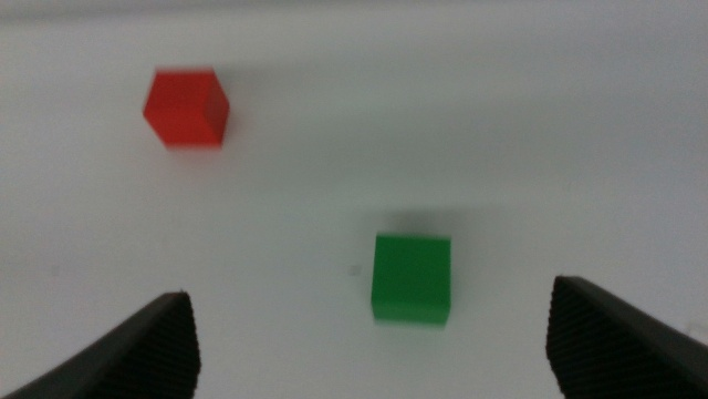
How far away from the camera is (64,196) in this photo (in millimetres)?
426

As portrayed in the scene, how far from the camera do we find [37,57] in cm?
51.0

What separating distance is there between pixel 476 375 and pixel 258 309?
157 mm

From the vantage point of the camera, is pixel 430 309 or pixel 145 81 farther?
pixel 145 81

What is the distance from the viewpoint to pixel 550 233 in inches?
14.52

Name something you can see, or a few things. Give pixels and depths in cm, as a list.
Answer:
- red cube (186,108): 39.0 cm
- green cube (412,276): 30.6 cm

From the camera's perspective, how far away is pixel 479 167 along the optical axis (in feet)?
1.313

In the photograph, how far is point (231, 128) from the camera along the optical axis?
448 millimetres

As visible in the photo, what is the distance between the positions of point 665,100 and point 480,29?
0.169 m

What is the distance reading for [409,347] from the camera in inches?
13.36

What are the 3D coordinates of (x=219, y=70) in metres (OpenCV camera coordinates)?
(-0.123, -0.127, 0.485)

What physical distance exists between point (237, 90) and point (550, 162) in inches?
11.18

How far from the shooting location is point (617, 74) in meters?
0.432

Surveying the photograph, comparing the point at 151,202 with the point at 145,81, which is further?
the point at 145,81

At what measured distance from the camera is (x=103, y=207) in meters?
0.419

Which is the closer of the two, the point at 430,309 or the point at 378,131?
the point at 430,309

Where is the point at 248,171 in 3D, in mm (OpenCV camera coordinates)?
(-84, -26, 428)

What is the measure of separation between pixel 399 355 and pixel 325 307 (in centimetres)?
6.1
